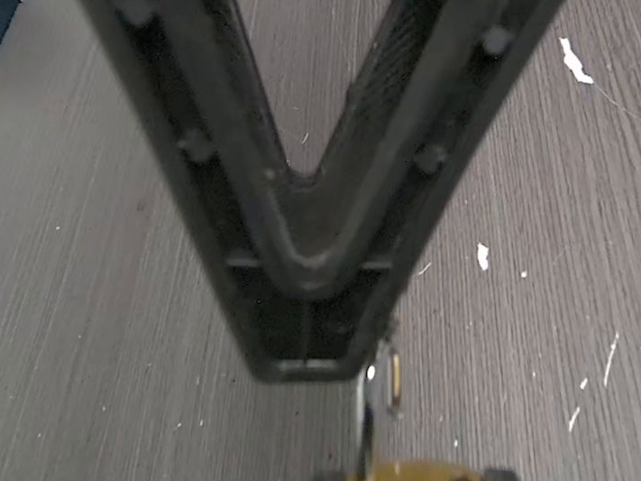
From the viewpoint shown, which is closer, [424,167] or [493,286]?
[424,167]

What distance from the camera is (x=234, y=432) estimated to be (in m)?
0.32

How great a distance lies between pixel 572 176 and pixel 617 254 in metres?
0.04

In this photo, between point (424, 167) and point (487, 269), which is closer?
point (424, 167)

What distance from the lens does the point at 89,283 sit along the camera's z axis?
0.43 meters

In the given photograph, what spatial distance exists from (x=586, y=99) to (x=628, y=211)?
64mm

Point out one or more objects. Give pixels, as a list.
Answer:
- open shackle (367, 441)

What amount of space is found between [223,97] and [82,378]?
0.36m

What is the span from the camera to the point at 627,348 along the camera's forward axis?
0.783 ft

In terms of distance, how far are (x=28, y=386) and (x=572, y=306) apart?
0.34 m

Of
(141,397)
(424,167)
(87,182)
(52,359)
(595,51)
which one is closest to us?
(424,167)

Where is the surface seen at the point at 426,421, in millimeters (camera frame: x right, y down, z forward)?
(49, 73, 272)

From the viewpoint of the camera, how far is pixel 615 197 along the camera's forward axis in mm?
264

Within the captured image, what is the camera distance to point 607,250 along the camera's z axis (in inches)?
10.12

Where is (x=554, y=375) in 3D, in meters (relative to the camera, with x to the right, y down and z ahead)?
(0.100, 0.052, 0.250)

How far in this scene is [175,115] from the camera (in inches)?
2.73

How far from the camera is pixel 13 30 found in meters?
0.67

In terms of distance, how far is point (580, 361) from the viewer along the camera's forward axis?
24.7cm
